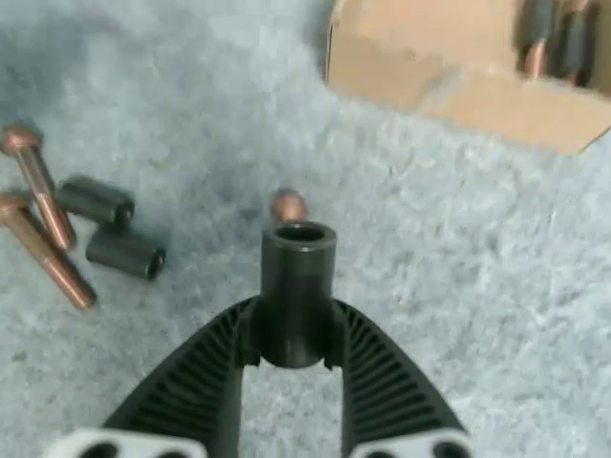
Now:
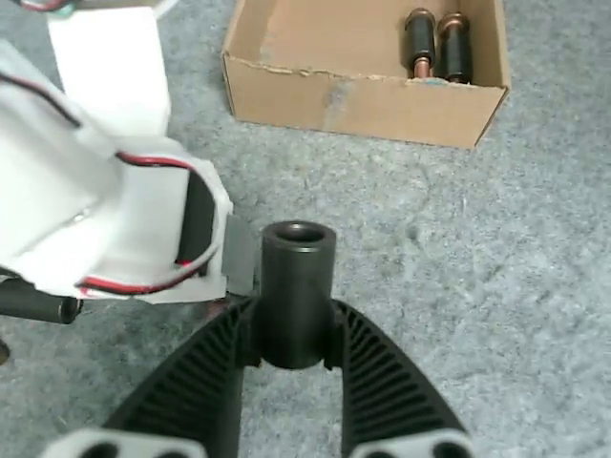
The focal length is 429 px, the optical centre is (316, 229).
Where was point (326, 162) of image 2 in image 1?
[414, 150]
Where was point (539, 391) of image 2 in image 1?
[593, 425]
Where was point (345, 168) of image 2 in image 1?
[433, 159]
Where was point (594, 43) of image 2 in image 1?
out of view
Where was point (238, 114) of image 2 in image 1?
[330, 82]
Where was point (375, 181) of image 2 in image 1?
[463, 179]
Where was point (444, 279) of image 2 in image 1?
[517, 295]
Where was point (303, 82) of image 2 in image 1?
[410, 64]
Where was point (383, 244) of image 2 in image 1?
[461, 249]
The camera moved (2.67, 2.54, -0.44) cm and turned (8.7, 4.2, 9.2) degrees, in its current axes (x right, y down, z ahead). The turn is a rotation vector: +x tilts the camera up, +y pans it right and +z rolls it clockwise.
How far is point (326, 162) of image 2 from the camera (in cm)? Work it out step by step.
Match in image 1: (414, 150)
Lens distortion: small
With the camera's turn undone = (414, 150) rotated by (-8.7, -4.2, -9.2) degrees = (372, 205)
Shift in x = 372 - 326 = 46 px
Pixels from centre = 372 - 316 = 56 px
Depth = (focal length × move right - pixels from centre × move ahead) / shift = (429 × 2.67 - 56 × (-0.44)) / 46 = (1145.43 - (-24.64)) / 46 = 1170.07 / 46 = 25.4 cm
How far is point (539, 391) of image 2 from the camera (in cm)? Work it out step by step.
Match in image 1: (593, 425)
Lens distortion: small
With the camera's turn undone = (593, 425) rotated by (-8.7, -4.2, -9.2) degrees = (602, 450)
Shift in x = 602 - 539 = 63 px
Pixels from centre = 602 - 316 = 286 px
Depth = (focal length × move right - pixels from centre × move ahead) / shift = (429 × 2.67 - 286 × (-0.44)) / 63 = (1145.43 - (-125.84)) / 63 = 1271.27 / 63 = 20.2 cm
